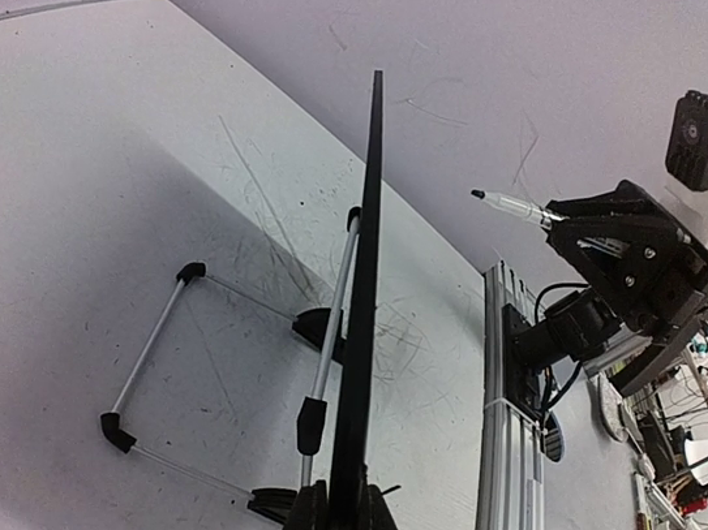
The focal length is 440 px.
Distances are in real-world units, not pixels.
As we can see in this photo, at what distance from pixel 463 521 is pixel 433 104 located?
541 millimetres

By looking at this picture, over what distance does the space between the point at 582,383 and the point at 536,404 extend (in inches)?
11.82

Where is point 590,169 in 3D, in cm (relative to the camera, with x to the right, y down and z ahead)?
(36.0, -14.6, 60.3)

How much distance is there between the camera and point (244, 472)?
0.854 feet

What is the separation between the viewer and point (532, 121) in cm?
59.3

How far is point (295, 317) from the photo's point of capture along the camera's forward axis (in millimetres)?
378

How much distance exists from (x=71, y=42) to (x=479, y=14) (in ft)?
1.699

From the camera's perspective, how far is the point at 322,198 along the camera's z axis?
0.520 meters

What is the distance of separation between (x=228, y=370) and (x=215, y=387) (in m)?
0.019

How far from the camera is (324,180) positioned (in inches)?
21.58

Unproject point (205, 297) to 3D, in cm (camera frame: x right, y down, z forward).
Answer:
(-11.3, 2.5, 32.4)

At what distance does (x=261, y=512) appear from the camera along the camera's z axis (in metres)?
0.246

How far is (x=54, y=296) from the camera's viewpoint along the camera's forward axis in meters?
0.238

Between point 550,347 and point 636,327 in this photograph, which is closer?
point 636,327

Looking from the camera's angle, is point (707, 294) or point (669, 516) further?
point (669, 516)

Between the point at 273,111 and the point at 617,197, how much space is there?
46.0 centimetres

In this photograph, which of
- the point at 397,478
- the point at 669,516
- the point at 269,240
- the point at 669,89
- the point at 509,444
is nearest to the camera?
the point at 397,478

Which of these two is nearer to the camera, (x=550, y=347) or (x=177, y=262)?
(x=177, y=262)

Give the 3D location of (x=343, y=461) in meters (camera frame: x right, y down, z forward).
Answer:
(-0.002, 0.037, 0.078)

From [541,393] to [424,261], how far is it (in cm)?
25.3

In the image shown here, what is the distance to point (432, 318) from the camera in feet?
1.736

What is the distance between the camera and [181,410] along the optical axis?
10.14 inches

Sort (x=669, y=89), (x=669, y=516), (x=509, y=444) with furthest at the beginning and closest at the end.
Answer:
(x=669, y=516) > (x=669, y=89) > (x=509, y=444)
